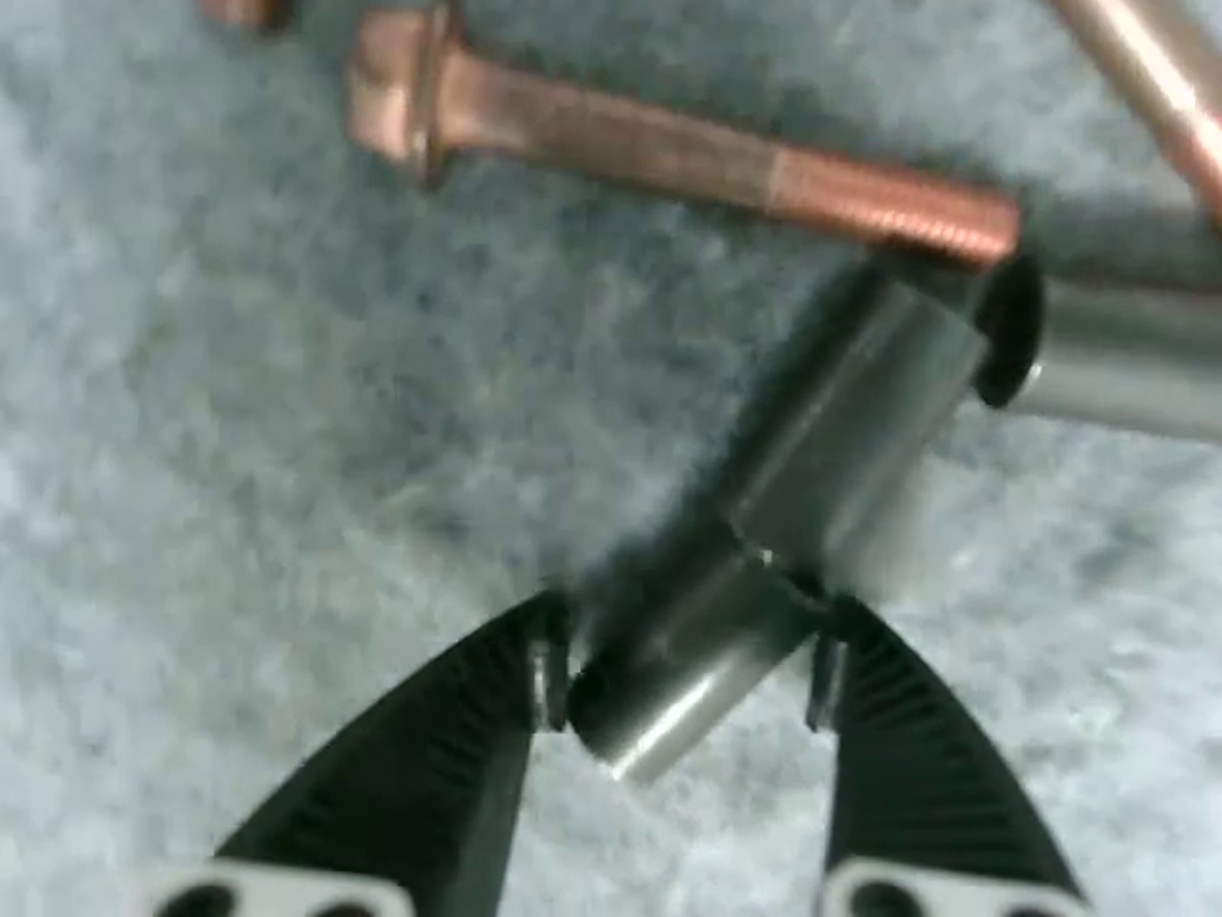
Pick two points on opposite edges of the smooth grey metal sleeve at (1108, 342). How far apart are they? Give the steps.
True size ≈ 1.6 cm
Opposite edges: (1098, 423), (1116, 287)
Apparent size = √((1116 - 1098)² + (423 - 287)²) = 137 px
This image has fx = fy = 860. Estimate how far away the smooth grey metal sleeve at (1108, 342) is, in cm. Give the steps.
Depth = focal length · true size / apparent size = 860 · 1.6 / 137 = 10.0 cm
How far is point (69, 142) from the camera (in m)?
0.101
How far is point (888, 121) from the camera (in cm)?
10.0
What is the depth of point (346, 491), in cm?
11.5
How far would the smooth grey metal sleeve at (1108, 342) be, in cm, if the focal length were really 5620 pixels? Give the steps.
Depth = focal length · true size / apparent size = 5620 · 1.6 / 137 = 65.6 cm
